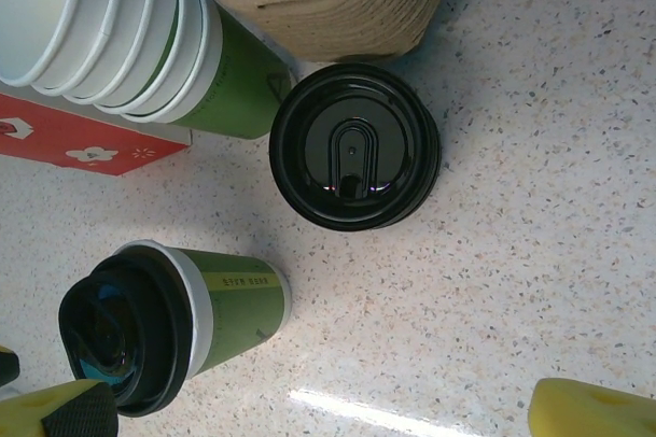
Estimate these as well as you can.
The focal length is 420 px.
Query: Measuring horizontal pixel position from the image's left edge, is the black lid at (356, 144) farther from that edge than the paper cup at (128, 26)?
Result: yes
Query: Would a person facing the camera see the paper cup to the left of the black lid?
Result: no
Query: In a y-up frame laid over the photo, is the y component of the offset vector from the paper cup toward the black lid positive or negative?
Result: negative
